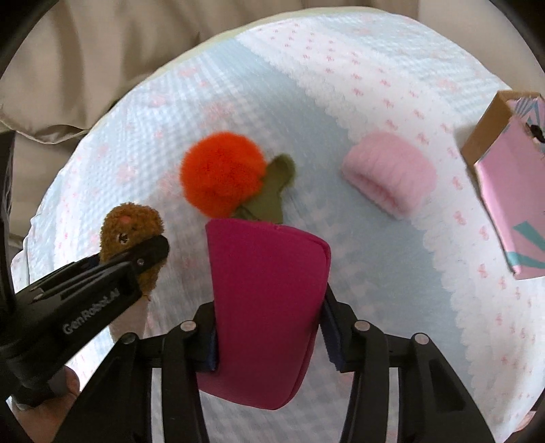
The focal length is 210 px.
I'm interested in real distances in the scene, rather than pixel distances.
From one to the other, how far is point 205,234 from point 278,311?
125 millimetres

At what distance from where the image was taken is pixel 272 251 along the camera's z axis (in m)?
0.09

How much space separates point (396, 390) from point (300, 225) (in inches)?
6.67

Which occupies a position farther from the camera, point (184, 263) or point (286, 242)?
point (184, 263)

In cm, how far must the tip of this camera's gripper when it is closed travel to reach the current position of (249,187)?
7.8

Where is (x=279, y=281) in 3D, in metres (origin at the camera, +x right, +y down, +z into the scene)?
(0.003, 0.020, 0.086)

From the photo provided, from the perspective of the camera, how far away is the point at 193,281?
7.00 inches

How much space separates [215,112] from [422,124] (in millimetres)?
251

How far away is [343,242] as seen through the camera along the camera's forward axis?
6.27 inches

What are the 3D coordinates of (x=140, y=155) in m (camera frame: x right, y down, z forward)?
(-0.192, -0.113, 0.245)

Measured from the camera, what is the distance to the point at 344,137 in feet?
0.59

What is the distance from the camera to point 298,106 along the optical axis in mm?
202

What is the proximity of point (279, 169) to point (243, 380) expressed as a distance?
0.15 m

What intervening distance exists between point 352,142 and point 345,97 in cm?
7.0

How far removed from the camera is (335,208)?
0.17 meters

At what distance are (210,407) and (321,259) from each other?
182 millimetres

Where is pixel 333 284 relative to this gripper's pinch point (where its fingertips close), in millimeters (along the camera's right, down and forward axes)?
(45, 2, 24)

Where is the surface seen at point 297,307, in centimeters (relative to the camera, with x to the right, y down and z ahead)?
(1.1, 3.2, 8.7)

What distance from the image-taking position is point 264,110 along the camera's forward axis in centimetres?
21.1

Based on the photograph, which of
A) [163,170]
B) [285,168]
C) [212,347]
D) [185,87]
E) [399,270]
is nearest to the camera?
[212,347]

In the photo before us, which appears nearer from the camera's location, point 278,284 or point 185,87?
point 278,284

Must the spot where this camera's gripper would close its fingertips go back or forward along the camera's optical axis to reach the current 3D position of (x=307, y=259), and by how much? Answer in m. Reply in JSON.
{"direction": "back", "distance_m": 0.040}

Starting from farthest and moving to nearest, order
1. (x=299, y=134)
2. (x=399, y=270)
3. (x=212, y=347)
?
(x=299, y=134), (x=399, y=270), (x=212, y=347)

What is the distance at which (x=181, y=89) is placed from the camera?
0.27 m

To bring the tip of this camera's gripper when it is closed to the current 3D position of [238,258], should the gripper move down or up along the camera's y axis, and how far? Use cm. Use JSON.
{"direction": "up", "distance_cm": 2.6}

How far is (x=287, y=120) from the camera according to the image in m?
0.20
